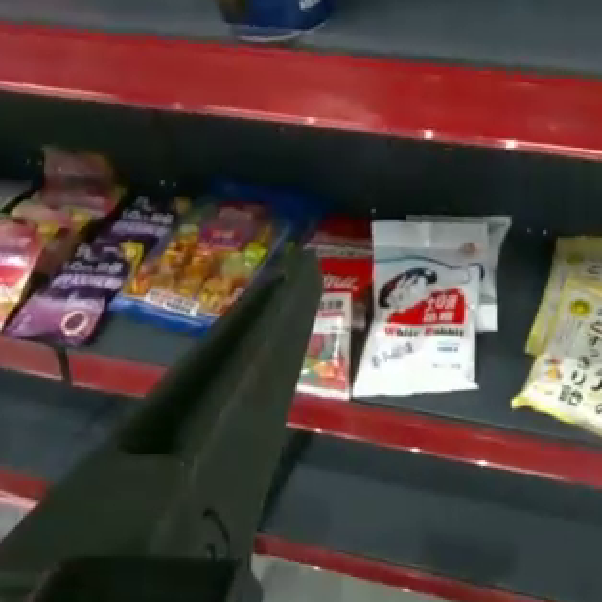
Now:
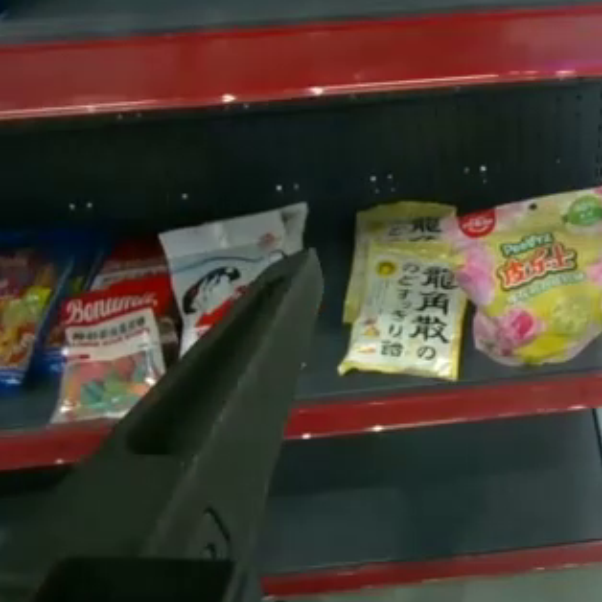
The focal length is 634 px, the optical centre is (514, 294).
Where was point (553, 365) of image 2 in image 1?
out of view
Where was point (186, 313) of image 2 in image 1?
[380, 306]
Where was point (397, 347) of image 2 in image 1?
[577, 397]
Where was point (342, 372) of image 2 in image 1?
[514, 407]
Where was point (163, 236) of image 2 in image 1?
[375, 224]
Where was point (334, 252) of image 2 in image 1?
[527, 275]
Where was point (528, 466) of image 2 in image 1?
out of view
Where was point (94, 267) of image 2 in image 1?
[306, 235]
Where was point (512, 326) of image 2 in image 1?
out of view
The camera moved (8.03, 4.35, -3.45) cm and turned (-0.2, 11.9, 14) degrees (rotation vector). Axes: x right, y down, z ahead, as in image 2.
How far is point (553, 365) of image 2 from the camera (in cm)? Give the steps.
Match in image 1: out of view, so can't triangulate
Estimated depth ≈ 70.3 cm
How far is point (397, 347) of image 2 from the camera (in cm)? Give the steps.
Match in image 1: (577, 397)
Lens distortion: small
Without the rotation = (577, 397) rotated by (0.2, -11.9, -14) degrees = (469, 392)
Disparity in x = 469 - 397 = 72 px
Pixels from centre = 469 - 514 = -45 px
Depth = (focal length · move right - pixels from centre · move ahead) / disparity = (634 · 8.03 - (-45) · (-3.45)) / 72 = (5091.02 - 155.25) / 72 = 4935.77 / 72 = 68.6 cm
